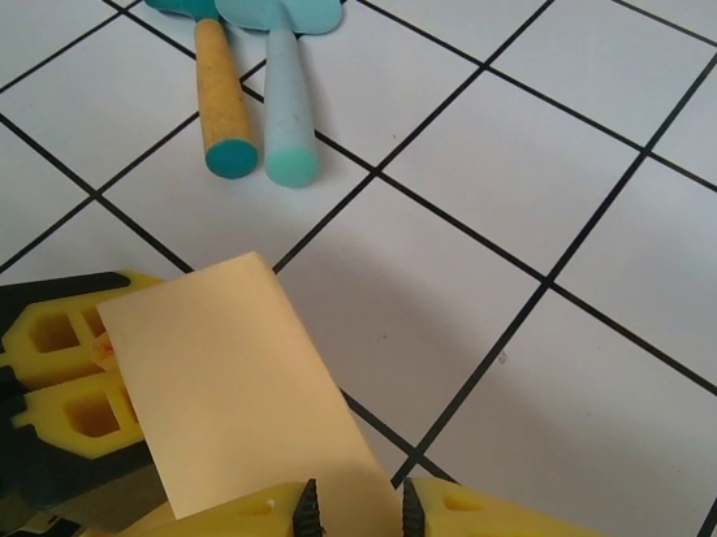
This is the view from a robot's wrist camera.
Which side of the wooden handle at (x=224, y=104) is its near side to the gripper, left or right, as the camera sees it?
Right
Suppose the paper at (x=230, y=376) gets flicked horizontally so it leaves the picture as soon as possible. Does it go right or left?
Left
